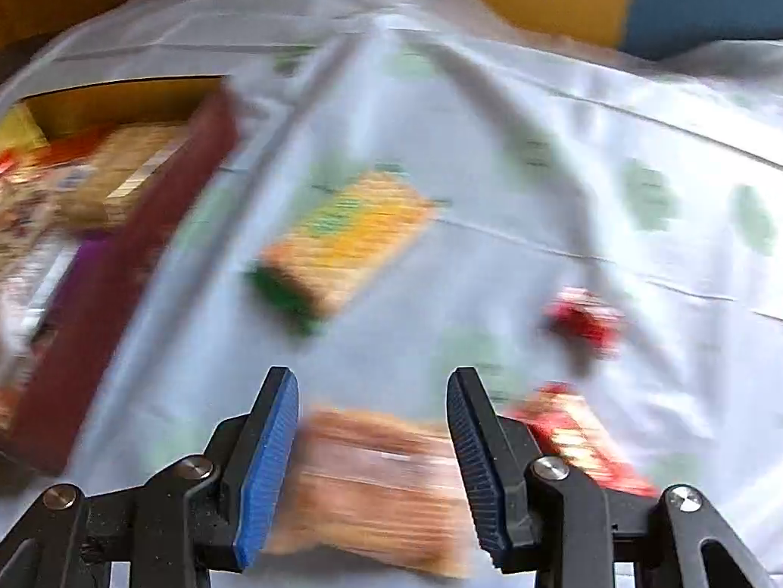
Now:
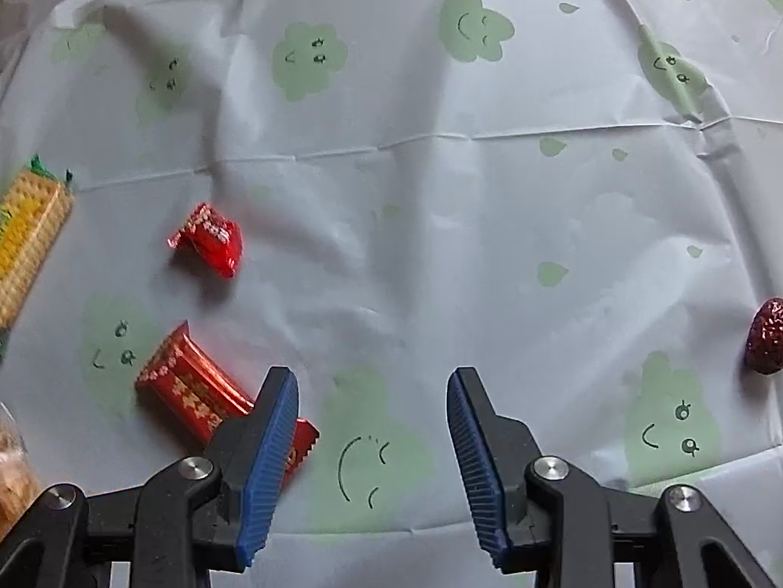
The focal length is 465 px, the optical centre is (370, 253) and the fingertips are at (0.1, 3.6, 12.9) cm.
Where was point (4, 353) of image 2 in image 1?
[317, 338]
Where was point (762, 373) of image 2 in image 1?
out of view
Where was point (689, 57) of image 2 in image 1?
out of view
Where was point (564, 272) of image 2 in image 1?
out of view
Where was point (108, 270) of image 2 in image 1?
[474, 308]
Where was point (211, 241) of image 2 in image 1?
[602, 325]
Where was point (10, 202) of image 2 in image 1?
[364, 195]
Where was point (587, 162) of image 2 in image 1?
out of view
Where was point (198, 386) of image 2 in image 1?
[584, 442]
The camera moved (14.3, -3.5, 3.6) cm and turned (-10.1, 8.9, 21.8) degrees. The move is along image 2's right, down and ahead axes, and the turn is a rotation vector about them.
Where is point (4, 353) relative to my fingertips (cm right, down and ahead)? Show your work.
Match in image 1: (317, 338)
Lens distortion: too large to triangulate
Estimated depth ≈ 18.9 cm
Right of the camera ≈ -19.7 cm
Down from the camera ≈ 5.4 cm
Offset = (right, down, depth) - fingertips = (-19.7, 5.4, 18.9) - (0.1, 3.6, 12.9) = (-19.8, 1.8, 6.0) cm
Would the fingertips close on that exact spot? no
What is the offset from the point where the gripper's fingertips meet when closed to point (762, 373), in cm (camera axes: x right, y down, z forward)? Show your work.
Match in image 1: out of view, so can't triangulate
Estimated depth ≈ 13.7 cm
Right of the camera ≈ 16.3 cm
Down from the camera ≈ 4.9 cm
Offset = (right, down, depth) - fingertips = (16.3, 4.9, 13.7) - (0.1, 3.6, 12.9) = (16.2, 1.3, 0.8) cm
Would the fingertips close on that exact spot? no
